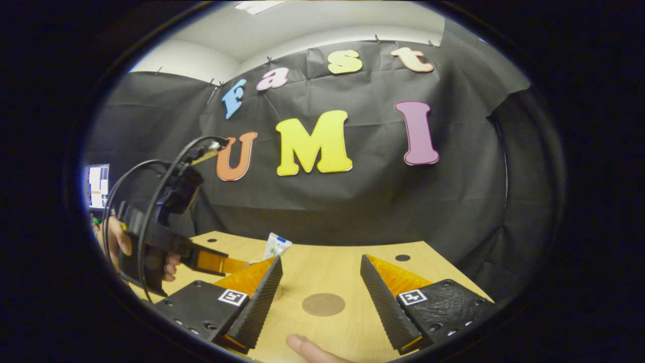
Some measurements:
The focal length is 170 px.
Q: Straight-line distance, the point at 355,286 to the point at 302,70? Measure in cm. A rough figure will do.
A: 119 centimeters
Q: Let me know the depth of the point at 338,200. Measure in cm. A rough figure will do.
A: 60 centimeters
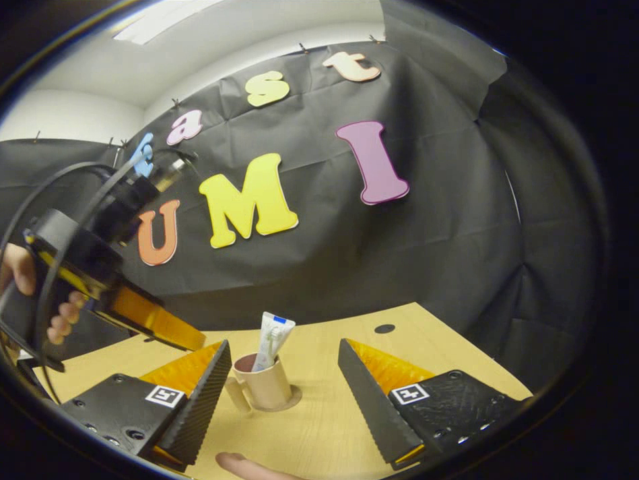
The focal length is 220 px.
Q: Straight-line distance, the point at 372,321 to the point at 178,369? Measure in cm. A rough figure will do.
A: 52 centimeters
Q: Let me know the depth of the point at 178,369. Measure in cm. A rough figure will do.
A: 8 centimeters
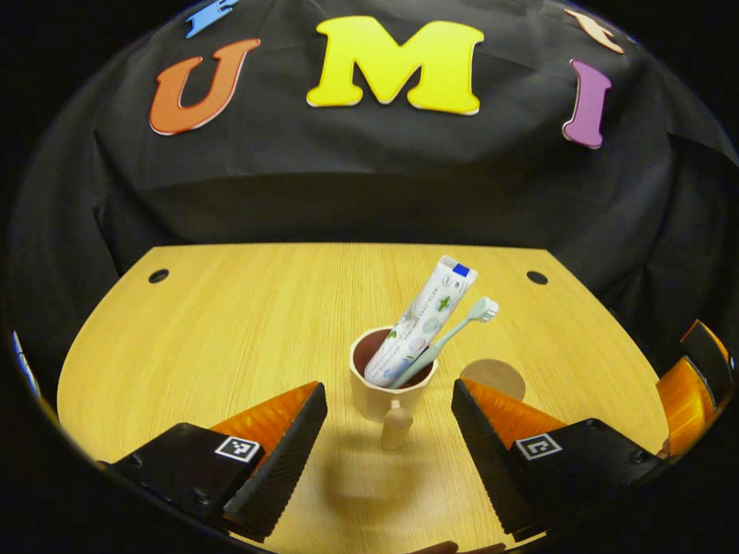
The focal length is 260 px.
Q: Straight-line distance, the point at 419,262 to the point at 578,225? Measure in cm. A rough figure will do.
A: 46 centimeters
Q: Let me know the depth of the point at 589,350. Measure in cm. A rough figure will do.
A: 29 centimeters
